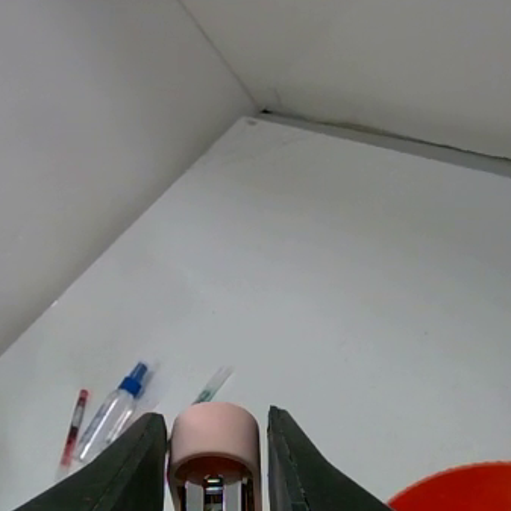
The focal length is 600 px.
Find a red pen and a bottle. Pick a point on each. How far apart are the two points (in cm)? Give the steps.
Red pen: at (82, 395), depth: about 75.1 cm
Bottle: at (112, 416), depth: about 65.2 cm
Gap in the image plane: about 6.1 cm
Depth gap = 75.1 - 65.2 = 9.9 cm
Total distance = sqrt(gap in the image plane^2 + depth gap^2) = sqrt(6.1^2 + 9.9^2) = 11.6 cm
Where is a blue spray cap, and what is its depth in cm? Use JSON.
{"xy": [134, 382], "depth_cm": 66.6}
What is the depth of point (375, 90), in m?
0.67
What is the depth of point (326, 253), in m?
0.63
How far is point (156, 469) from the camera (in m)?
0.12
